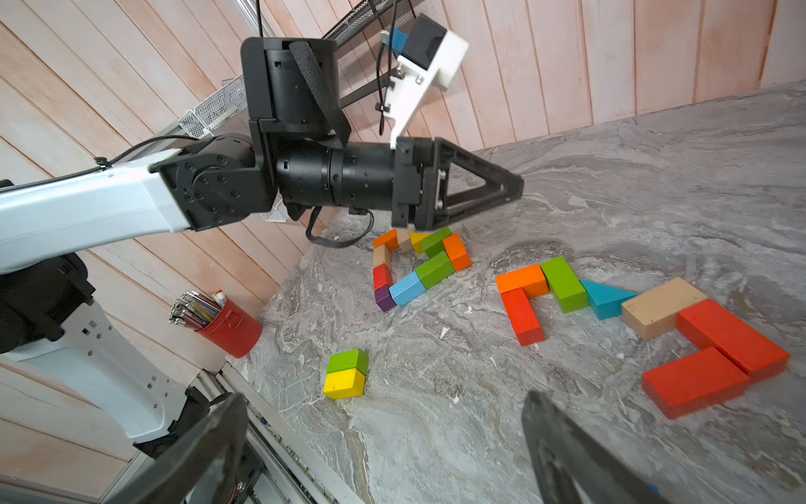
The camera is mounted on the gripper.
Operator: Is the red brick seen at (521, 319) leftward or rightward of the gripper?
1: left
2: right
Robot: 2
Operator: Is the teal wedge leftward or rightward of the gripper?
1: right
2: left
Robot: 1
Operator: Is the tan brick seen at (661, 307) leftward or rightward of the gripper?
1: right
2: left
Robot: 1
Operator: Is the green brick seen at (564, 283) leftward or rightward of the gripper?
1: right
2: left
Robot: 1
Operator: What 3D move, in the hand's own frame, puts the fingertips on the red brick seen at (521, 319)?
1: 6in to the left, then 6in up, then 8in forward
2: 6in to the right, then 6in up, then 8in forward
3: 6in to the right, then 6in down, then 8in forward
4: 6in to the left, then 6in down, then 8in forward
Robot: 3
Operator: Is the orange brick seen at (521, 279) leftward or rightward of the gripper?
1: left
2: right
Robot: 2
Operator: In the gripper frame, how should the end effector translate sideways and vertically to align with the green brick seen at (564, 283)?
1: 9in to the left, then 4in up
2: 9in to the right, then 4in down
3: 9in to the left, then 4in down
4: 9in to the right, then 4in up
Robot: 2
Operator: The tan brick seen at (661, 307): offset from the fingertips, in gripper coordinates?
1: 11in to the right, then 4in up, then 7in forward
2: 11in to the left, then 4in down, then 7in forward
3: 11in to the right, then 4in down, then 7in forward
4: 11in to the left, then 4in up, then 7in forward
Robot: 3
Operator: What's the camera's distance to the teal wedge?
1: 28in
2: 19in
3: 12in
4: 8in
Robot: 3
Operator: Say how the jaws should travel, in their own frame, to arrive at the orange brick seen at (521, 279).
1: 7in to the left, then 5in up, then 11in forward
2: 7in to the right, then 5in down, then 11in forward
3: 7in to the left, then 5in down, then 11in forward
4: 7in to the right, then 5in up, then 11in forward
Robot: 2
